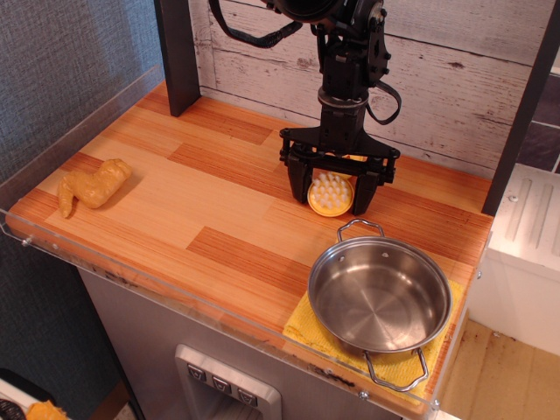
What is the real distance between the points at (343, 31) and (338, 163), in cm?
13.1
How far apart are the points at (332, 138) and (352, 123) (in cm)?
2.3
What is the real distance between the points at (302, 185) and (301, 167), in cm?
2.2
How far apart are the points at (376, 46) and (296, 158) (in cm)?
11.9
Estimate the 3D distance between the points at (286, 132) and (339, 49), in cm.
8.8
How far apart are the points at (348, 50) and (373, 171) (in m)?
0.101
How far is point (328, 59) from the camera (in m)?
0.395
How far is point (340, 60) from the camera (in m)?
0.390
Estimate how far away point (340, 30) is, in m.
0.344
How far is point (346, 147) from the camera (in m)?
0.435
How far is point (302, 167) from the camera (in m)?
0.459
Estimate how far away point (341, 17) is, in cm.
33.5
